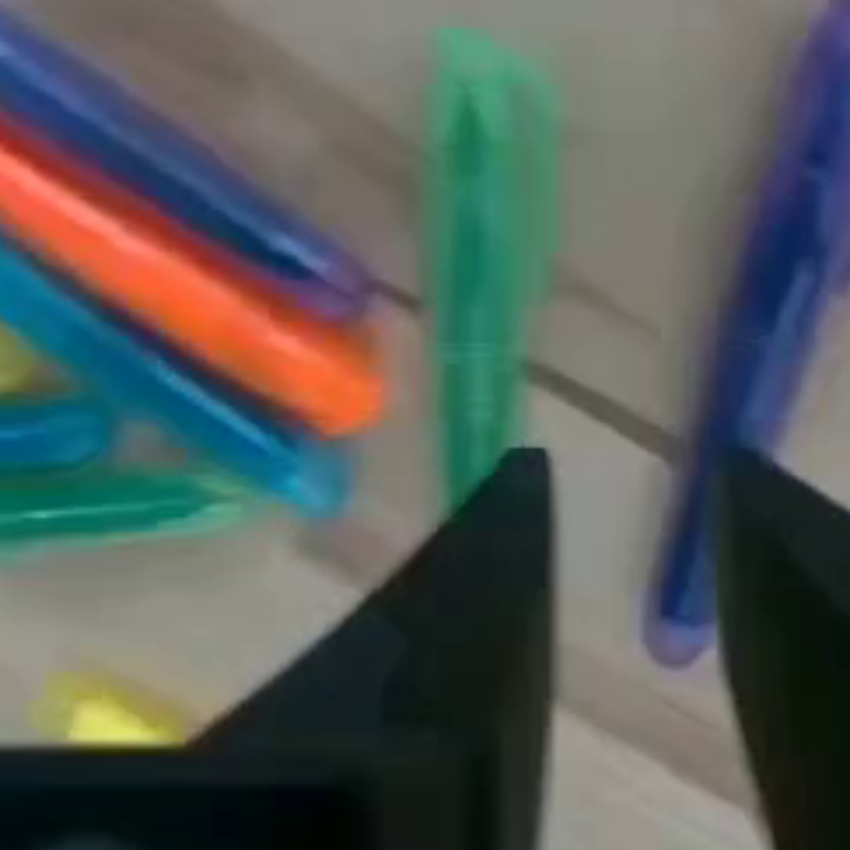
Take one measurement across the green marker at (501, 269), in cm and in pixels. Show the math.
Physical size ≈ 1.6 cm
Edges: (428, 269), (554, 269)
Apparent size = 554 - 428 = 126 px
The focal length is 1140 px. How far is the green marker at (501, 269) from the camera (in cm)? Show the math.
Depth = focal length × physical size / apparent size = 1140 × 1.6 / 126 = 14.5 cm
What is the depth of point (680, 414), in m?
0.14
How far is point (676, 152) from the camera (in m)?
0.13
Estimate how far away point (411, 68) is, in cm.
13.6
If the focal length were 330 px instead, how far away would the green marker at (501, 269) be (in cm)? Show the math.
Depth = focal length × physical size / apparent size = 330 × 1.6 / 126 = 4.2 cm
